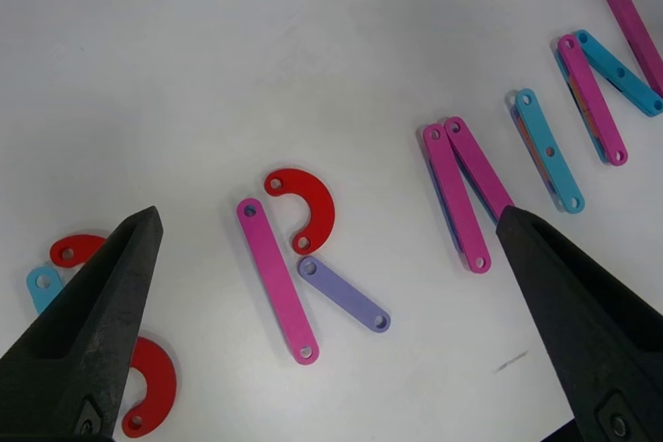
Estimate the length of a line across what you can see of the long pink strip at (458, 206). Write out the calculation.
Physical size ≈ 12.9 cm
Endpoints: (430, 125), (481, 273)
Size in pixels = √((481 - 430)² + (273 - 125)²) = 157 px
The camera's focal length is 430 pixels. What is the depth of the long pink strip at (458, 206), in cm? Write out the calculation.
Distance = focal length · physical size / size in pixels = 430 · 12.9 / 157 = 35.3 cm
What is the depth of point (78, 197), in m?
0.31
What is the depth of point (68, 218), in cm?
30.9
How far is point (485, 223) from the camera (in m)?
0.37
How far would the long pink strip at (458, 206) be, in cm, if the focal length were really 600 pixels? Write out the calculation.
Distance = focal length · physical size / size in pixels = 600 · 12.9 / 157 = 49.3 cm
